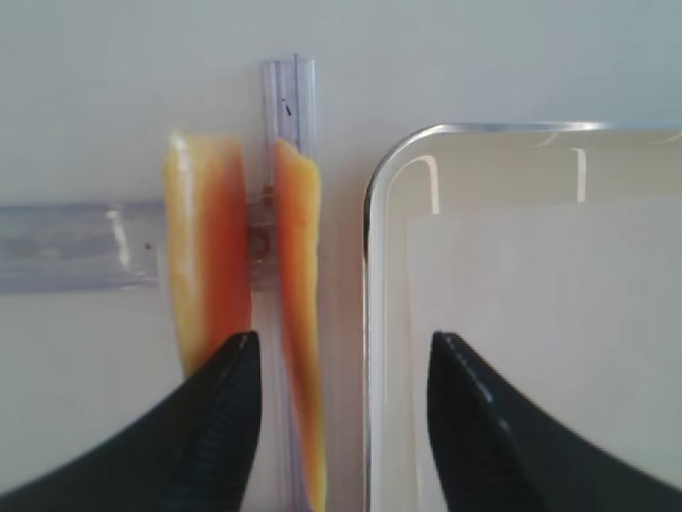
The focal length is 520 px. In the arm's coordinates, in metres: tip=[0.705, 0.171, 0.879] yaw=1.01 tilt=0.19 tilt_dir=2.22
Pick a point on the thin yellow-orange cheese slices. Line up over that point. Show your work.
Thin yellow-orange cheese slices: at (298, 319)
Spot straight below the gripper: (326, 258)
Offset right in the image ≈ -0.010 m
Offset up in the image ≈ 0.009 m (measured parallel to the ground, though from here the point appears below the landing spot)
Image right, in the arm's axes = (cos(yaw), sin(yaw)) = (cos(1.01), sin(1.01)) = (0.532, 0.847)
Image up, in the arm's axes = (-sin(yaw), cos(yaw)) = (-0.847, 0.532)
Move = offset right * image right + offset up * image up = -0.010 * (0.532, 0.847) + 0.009 * (-0.847, 0.532) = (-0.013, -0.004) m
New position = tip + move = (0.705, 0.171) + (-0.013, -0.004) = (0.692, 0.167) m
Distance to move = sqrt((-0.013)^2 + (-0.004)^2) = 0.014 m
Already lined up (within 0.02 m)? 0.014 < 0.02, so yes
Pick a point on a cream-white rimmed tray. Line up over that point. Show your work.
Cream-white rimmed tray: at (368, 319)
Spot straight below the gripper: (326, 258)
Offset right in the image ≈ 0.017 m
Offset up in the image ≈ -0.026 m
Image right, in the arm's axes = (cos(yaw), sin(yaw)) = (cos(1.01), sin(1.01)) = (0.532, 0.847)
Image up, in the arm's axes = (-sin(yaw), cos(yaw)) = (-0.847, 0.532)
Move = offset right * image right + offset up * image up = 0.017 * (0.532, 0.847) + (-0.026) * (-0.847, 0.532) = (0.031, 0.001) m
New position = tip + move = (0.705, 0.171) + (0.031, 0.001) = (0.736, 0.172) m
Distance to move = sqrt(0.031^2 + 0.001^2) = 0.031 m
Already lined up (within 0.02 m)? 0.031 >= 0.02, so no
